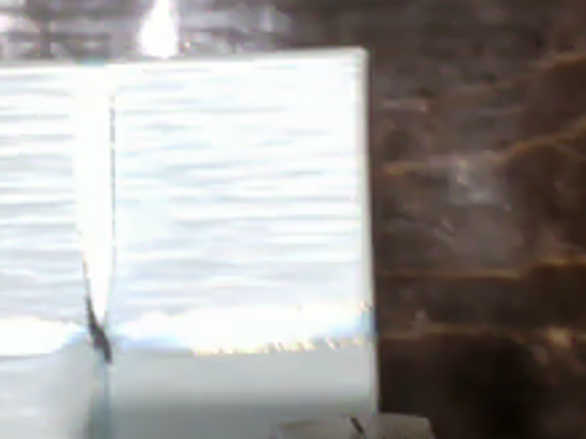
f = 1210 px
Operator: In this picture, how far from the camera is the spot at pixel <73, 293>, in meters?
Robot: 0.368 m
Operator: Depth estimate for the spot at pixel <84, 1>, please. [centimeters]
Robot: 38.8 cm
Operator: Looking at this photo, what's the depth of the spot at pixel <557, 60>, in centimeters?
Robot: 40.7 cm
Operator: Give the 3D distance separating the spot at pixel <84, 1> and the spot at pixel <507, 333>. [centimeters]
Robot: 17.5 cm
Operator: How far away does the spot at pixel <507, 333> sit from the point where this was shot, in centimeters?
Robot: 40.6 cm
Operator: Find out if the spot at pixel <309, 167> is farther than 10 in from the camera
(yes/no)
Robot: yes
